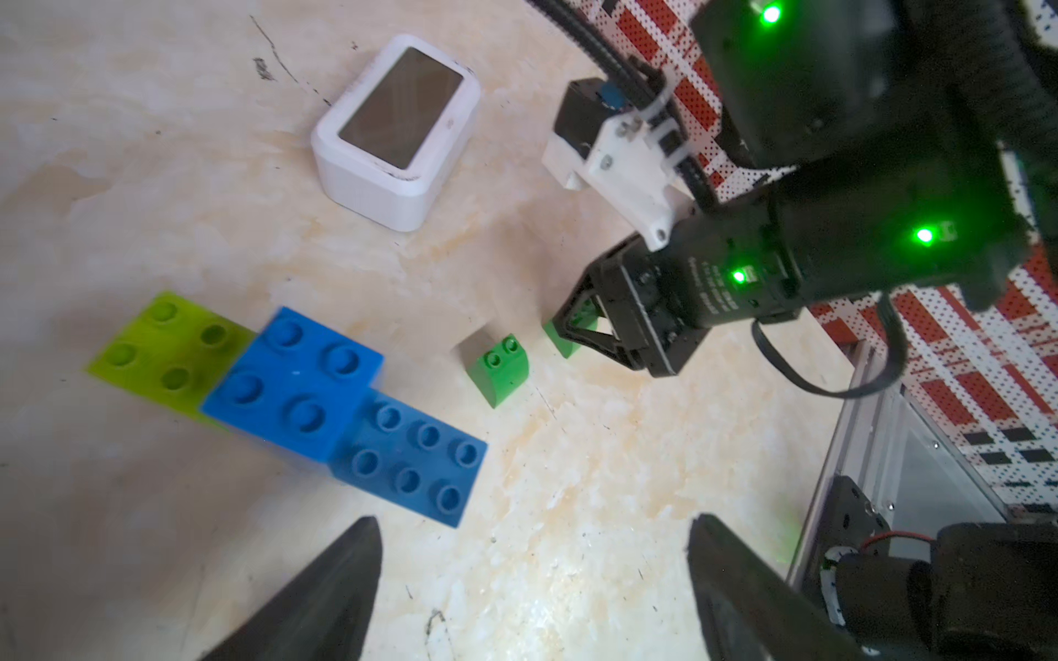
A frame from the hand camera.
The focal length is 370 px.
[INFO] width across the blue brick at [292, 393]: 1.3 in
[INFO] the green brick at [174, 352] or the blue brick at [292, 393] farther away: the green brick
